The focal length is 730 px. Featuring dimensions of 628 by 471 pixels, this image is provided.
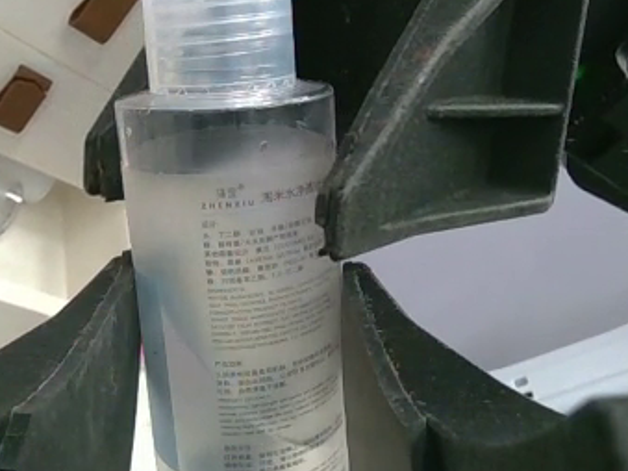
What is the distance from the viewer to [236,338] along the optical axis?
12.9 cm

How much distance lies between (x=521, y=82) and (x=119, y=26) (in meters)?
0.263

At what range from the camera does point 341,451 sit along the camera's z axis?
14.8 centimetres

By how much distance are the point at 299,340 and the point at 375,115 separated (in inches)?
1.66

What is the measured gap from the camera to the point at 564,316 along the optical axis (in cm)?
78.1

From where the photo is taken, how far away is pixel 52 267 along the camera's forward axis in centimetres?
51.0

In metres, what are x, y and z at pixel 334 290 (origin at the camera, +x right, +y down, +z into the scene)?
(0.004, 0.010, 0.137)

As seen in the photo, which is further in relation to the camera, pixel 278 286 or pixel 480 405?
pixel 278 286

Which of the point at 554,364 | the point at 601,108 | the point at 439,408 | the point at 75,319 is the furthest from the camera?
the point at 554,364

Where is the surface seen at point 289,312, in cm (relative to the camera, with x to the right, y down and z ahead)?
(-0.4, 1.3, 13.0)

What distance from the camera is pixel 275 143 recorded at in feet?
0.397

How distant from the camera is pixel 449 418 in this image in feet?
0.245

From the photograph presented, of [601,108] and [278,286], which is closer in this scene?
[278,286]

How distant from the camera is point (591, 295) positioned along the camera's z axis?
2.511ft

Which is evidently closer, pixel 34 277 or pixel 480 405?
pixel 480 405

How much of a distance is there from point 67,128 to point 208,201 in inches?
12.86

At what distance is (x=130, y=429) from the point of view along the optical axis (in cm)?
12.6

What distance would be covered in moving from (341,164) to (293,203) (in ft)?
0.036

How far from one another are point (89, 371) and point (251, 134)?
4.5 centimetres

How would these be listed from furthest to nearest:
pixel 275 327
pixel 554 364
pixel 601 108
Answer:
pixel 554 364 > pixel 601 108 > pixel 275 327

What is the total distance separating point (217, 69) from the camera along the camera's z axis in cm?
12.0

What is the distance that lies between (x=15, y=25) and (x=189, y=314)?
28.7cm

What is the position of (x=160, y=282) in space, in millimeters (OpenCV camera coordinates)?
(-27, 8, 129)
